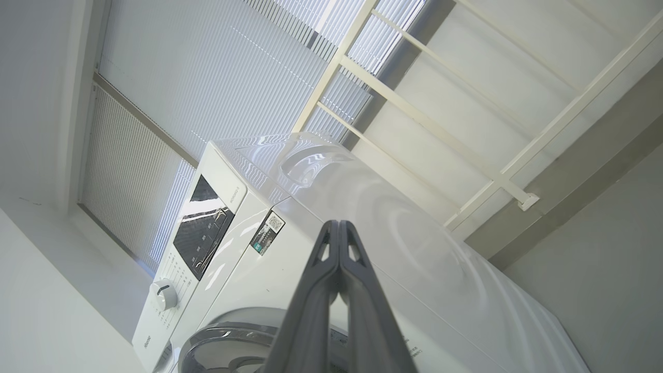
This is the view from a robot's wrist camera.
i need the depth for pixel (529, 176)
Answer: 1004 millimeters, roughly.
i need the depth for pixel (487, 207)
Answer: 1053 millimeters, roughly.
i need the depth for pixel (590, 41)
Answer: 766 millimeters, roughly.
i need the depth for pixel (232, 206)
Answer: 348 millimeters, roughly.
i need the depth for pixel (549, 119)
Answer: 882 millimeters, roughly.
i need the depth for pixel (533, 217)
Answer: 890 millimeters, roughly.
